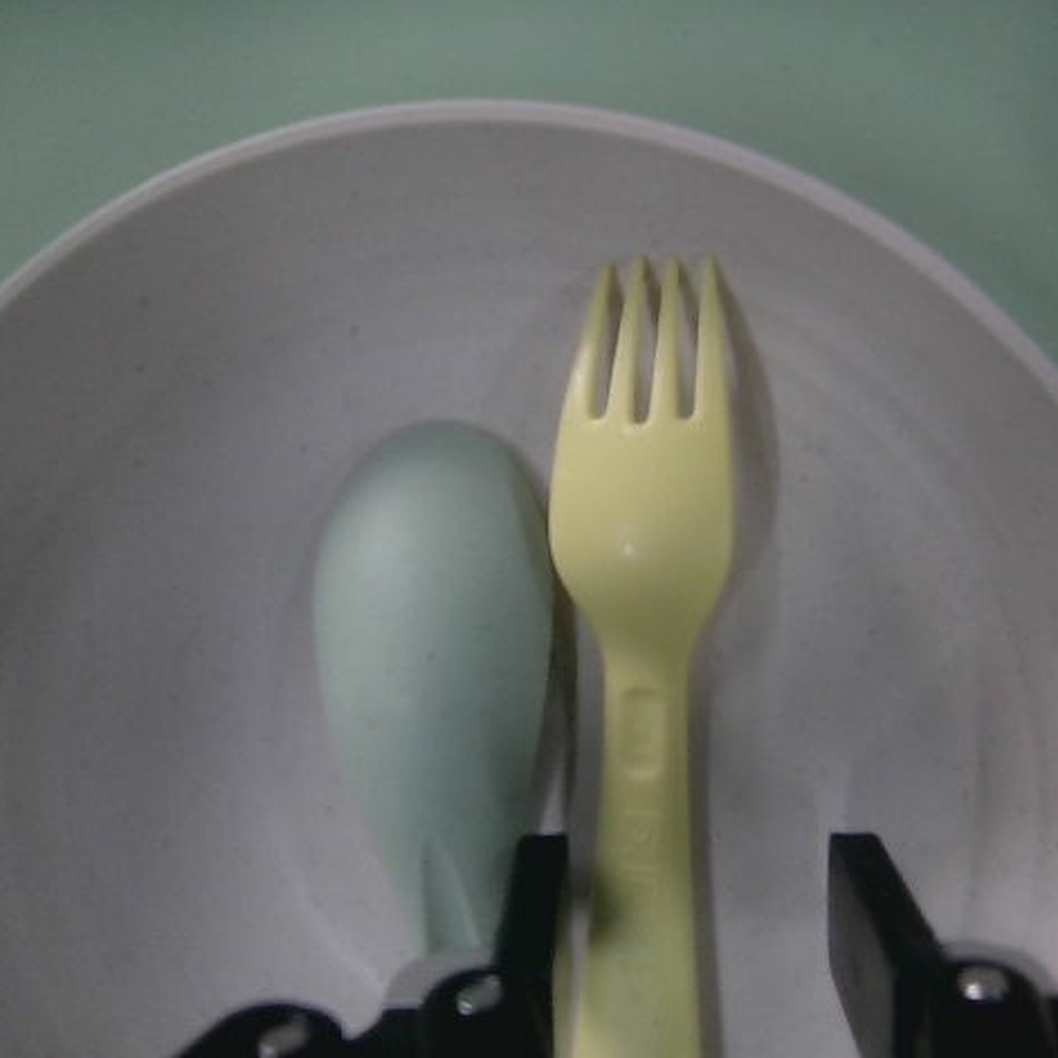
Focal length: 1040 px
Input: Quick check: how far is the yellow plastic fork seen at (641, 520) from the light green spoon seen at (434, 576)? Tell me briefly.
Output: Straight line: 1.2 in.
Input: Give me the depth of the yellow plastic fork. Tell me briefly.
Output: About 5.6 in.
